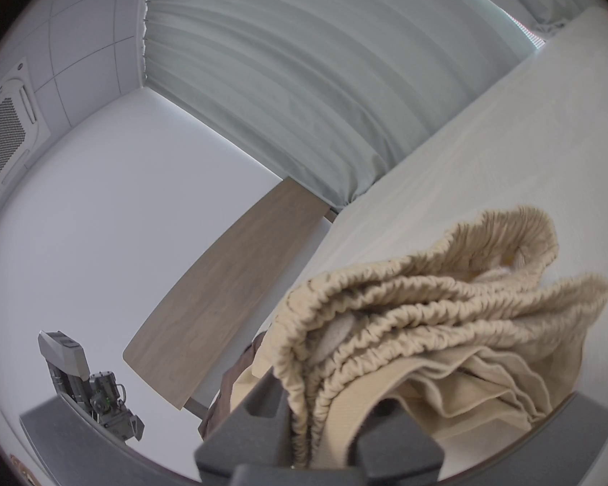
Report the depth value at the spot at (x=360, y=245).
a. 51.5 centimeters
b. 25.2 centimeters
a

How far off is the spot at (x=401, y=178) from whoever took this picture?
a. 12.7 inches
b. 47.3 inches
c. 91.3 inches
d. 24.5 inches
d

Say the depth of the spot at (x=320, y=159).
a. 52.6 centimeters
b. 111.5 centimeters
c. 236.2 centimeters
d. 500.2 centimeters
b

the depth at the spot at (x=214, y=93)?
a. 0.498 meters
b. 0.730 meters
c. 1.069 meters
c

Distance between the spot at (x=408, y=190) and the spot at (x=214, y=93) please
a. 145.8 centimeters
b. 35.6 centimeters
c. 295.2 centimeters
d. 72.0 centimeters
a

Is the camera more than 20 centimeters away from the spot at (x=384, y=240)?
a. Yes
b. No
a

